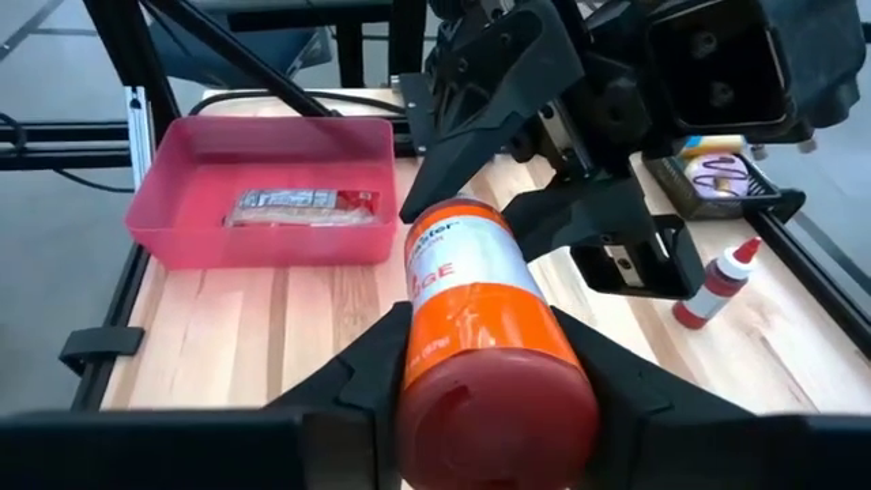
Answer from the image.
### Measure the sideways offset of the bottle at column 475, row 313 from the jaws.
left 0.4 cm

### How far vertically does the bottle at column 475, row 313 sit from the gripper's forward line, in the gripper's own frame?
up 1.8 cm

